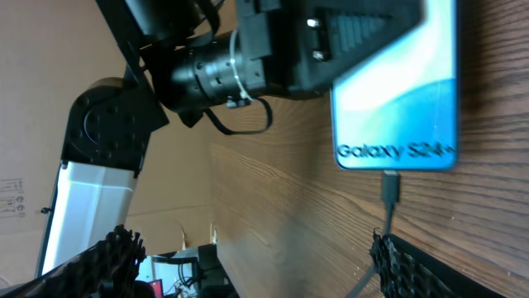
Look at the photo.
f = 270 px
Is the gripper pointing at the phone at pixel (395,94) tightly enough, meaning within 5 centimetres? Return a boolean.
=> false
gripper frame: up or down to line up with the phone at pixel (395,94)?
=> It's up.
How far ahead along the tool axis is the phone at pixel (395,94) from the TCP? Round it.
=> The phone at pixel (395,94) is 10 centimetres ahead.
